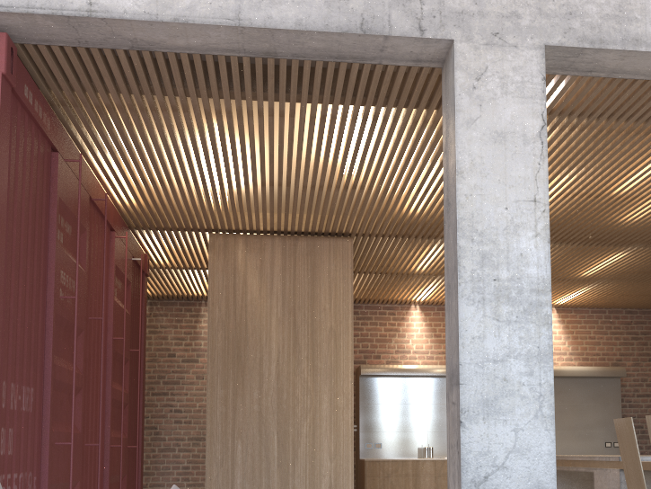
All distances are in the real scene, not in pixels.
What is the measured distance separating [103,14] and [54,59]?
0.67 metres

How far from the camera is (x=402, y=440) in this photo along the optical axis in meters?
11.3

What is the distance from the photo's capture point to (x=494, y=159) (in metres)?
4.46

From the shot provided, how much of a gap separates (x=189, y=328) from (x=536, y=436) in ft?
28.0

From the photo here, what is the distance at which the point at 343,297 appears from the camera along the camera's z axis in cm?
819

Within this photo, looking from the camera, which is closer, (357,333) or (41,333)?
(41,333)

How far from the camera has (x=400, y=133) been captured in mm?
5899

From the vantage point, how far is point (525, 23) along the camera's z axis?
15.3ft

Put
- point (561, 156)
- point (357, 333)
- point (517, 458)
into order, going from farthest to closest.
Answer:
point (357, 333) > point (561, 156) > point (517, 458)

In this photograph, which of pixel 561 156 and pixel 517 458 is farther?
pixel 561 156

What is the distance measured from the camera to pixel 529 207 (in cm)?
440

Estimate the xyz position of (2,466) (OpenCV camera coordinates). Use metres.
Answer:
(-1.76, 1.21, 4.27)

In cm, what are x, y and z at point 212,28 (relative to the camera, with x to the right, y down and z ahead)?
(-61, -115, 458)

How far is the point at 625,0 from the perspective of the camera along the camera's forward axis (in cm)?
476

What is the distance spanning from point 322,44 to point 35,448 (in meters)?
2.98

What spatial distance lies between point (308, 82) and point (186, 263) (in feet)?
17.1

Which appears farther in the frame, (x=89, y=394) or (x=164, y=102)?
(x=89, y=394)

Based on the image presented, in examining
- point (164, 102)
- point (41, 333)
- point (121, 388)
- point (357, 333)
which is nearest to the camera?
point (41, 333)

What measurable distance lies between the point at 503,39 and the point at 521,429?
86.4 inches

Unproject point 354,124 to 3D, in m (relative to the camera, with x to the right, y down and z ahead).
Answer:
(0.21, -0.83, 5.77)

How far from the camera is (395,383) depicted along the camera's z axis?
11532 millimetres

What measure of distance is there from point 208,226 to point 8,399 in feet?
13.1

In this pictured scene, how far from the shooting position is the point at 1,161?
4.43m
